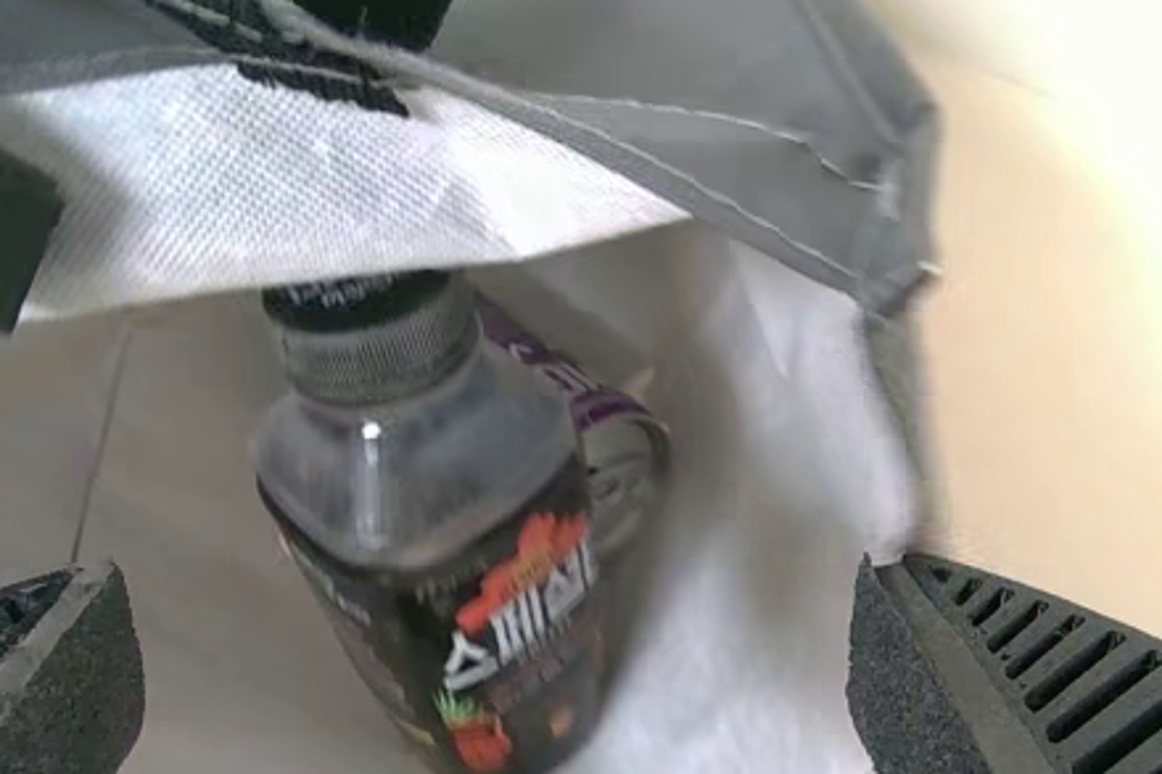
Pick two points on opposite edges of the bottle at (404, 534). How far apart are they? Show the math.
Real size ≈ 6.8 cm
Edge pixels: (290, 549), (586, 512)
Size in pixels = √((586 - 290)² + (549 - 512)²) = 298 px
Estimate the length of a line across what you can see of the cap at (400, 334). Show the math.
Real size ≈ 3.8 cm
Edge pixels: (286, 350), (475, 325)
Size in pixels = √((475 - 286)² + (350 - 325)²) = 191 px
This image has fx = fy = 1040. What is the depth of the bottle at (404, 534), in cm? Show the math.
Depth = focal length · real size / size in pixels = 1040 · 6.8 / 298 = 23.7 cm
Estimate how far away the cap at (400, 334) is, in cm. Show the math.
Depth = focal length · real size / size in pixels = 1040 · 3.8 / 191 = 20.7 cm
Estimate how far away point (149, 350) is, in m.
0.367
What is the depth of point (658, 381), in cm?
35.7
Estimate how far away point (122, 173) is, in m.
0.152
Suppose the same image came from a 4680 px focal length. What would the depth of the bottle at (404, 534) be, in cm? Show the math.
Depth = focal length · real size / size in pixels = 4680 · 6.8 / 298 = 106.8 cm
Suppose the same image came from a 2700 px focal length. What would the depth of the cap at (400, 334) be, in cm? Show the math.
Depth = focal length · real size / size in pixels = 2700 · 3.8 / 191 = 53.7 cm
